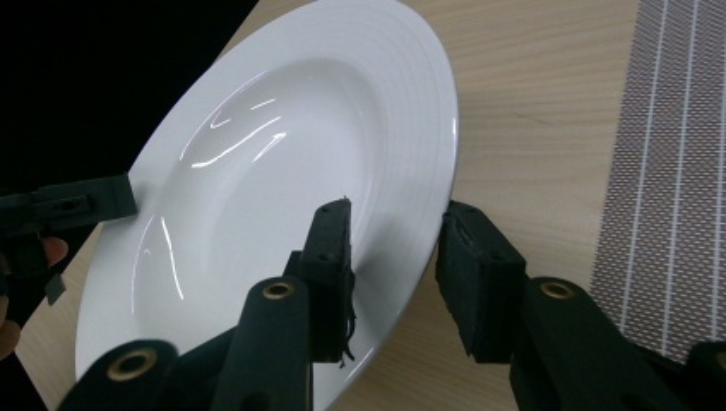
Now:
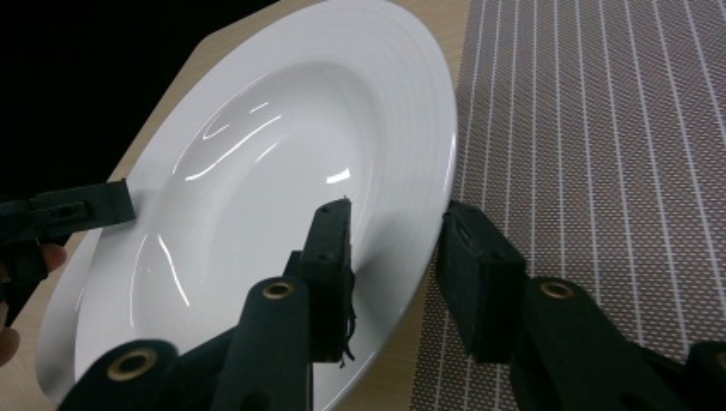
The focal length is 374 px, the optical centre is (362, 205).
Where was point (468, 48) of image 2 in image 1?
[644, 24]
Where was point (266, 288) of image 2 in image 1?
on the gripper
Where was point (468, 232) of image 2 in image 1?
on the gripper
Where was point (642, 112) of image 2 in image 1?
out of view
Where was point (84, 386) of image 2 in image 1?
on the gripper
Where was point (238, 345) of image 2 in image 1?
on the gripper
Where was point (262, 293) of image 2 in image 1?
on the gripper
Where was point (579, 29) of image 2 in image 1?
out of view
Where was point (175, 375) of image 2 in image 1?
on the gripper
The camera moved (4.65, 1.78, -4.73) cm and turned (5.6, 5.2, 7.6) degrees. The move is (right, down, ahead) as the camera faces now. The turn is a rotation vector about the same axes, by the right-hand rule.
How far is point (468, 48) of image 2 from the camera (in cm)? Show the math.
Match in image 1: (644, 24)
Lens distortion: small
With the camera's turn undone = (644, 24) rotated by (-5.6, -5.2, -7.6) degrees = (563, 46)
Disparity in x = 563 − 468 = 95 px
Pixels from centre = 563 − 362 = 201 px
Depth = (focal length × move right − pixels from centre × move ahead) / disparity = (374 × 4.65 − 201 × (-4.73)) / 95 = (1739.1 − (-950.73)) / 95 = 2689.83 / 95 = 28.3 cm
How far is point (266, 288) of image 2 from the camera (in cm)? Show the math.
Match in image 1: it moves with the camera, so can't triangulate
Estimated depth ≈ 6.9 cm
